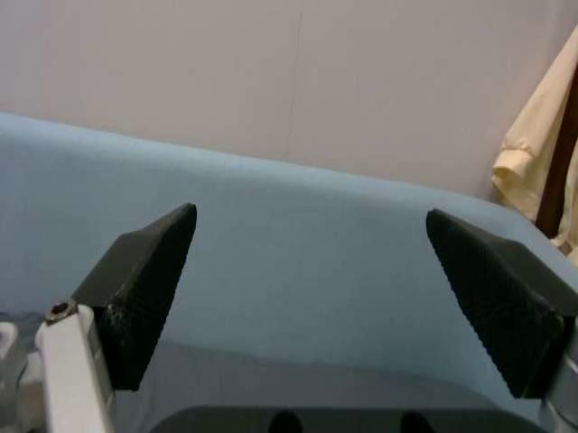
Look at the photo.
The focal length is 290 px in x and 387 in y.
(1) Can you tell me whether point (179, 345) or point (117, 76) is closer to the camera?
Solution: point (179, 345)
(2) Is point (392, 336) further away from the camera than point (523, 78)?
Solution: No.
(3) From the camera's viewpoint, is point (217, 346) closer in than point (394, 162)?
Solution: Yes.
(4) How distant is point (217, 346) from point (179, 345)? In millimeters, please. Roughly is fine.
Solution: 56
